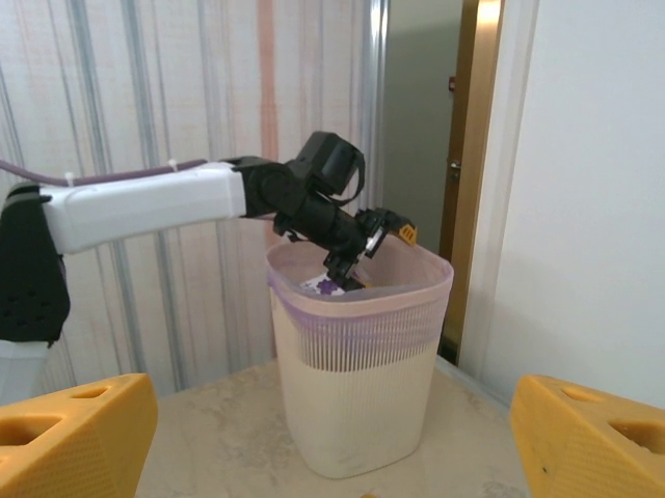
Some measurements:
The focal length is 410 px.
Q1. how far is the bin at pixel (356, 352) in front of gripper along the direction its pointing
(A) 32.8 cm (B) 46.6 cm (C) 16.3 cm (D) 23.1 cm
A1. (A) 32.8 cm

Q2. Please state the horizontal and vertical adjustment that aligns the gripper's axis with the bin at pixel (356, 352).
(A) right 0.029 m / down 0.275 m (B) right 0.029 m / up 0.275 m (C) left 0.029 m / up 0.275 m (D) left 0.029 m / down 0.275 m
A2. (A) right 0.029 m / down 0.275 m

